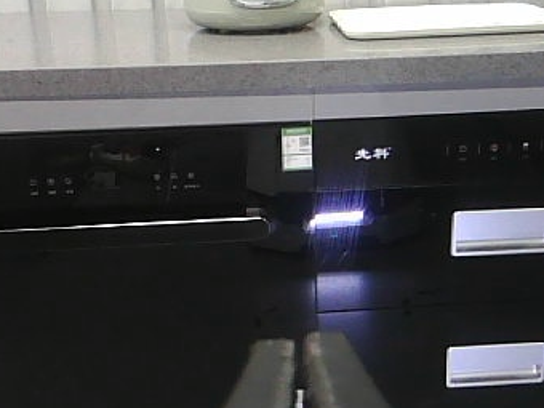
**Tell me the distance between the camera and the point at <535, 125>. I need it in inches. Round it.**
approximately 46 inches

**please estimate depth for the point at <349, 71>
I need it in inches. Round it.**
approximately 43 inches

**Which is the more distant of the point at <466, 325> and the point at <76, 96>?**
the point at <466, 325>

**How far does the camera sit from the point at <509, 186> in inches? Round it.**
approximately 47 inches

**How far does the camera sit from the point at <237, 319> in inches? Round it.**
approximately 49 inches

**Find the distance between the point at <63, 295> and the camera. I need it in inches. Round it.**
approximately 48 inches

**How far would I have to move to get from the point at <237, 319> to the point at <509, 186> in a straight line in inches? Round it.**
approximately 18 inches

